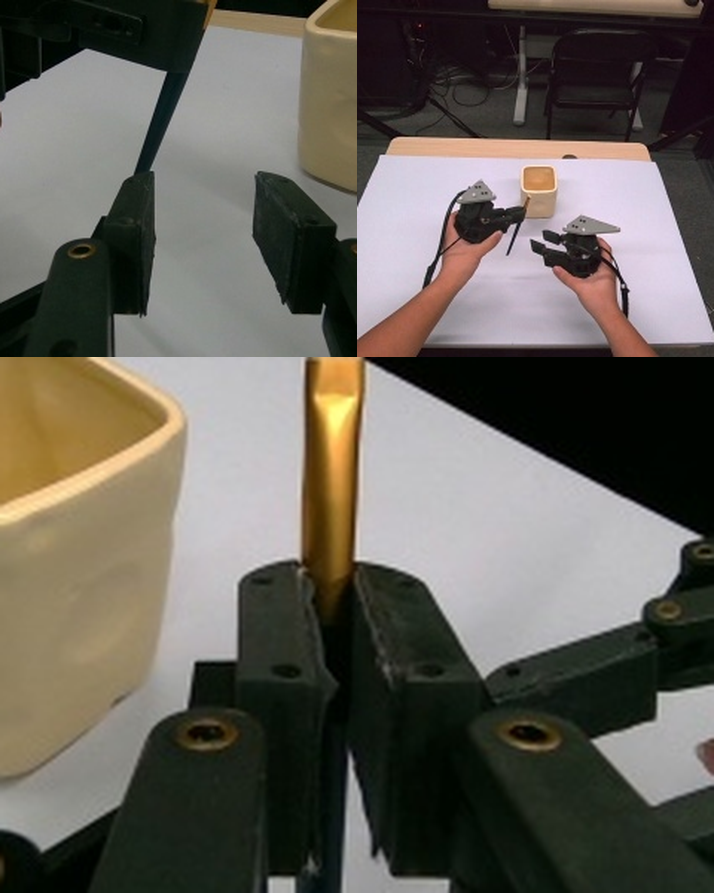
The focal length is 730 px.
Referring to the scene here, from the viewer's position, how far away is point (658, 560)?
425mm

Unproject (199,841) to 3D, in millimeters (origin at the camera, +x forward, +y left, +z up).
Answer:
(59, 13, -18)

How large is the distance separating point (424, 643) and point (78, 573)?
0.122 meters

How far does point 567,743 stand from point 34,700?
16.6 centimetres

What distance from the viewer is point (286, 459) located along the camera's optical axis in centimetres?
39.4

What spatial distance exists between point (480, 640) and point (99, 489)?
20.7cm

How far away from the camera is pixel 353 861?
24.0 cm

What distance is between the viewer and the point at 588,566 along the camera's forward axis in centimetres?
40.0

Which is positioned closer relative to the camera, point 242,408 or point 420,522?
point 420,522

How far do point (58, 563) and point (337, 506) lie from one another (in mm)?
98

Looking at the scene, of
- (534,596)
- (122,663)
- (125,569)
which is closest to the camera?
(125,569)

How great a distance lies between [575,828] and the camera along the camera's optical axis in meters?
0.062

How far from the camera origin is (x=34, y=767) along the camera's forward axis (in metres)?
0.229

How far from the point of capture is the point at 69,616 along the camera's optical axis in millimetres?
186

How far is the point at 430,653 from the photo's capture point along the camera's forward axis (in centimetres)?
8.5

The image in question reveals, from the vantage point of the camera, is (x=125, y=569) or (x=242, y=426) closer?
(x=125, y=569)

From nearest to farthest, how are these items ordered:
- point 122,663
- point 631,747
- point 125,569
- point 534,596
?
point 125,569
point 122,663
point 631,747
point 534,596

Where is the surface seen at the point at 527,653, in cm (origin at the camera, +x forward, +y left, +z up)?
(33.8, -7.6, -1.3)

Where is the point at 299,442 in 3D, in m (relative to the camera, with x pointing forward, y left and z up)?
(0.411, 0.033, 0.103)

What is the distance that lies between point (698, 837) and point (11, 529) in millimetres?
143

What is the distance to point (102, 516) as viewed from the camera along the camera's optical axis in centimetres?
17.5

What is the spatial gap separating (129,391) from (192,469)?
166 millimetres

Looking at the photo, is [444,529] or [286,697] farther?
[444,529]
